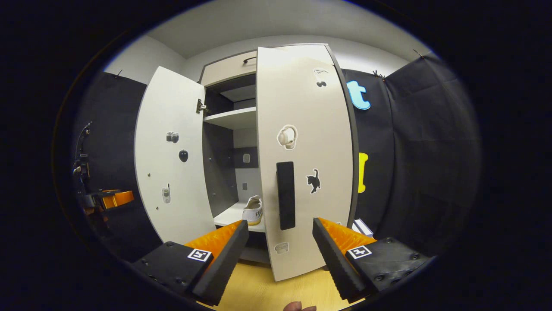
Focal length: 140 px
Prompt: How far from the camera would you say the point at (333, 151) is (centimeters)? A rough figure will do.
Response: About 32 cm.

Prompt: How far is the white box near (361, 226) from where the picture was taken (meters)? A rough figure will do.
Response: The camera is 0.46 m from the white box near (361, 226).

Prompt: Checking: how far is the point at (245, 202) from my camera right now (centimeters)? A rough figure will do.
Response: Estimated at 69 cm.

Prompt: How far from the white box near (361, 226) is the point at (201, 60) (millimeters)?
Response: 2130 mm or so.

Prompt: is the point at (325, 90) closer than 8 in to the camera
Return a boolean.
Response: false

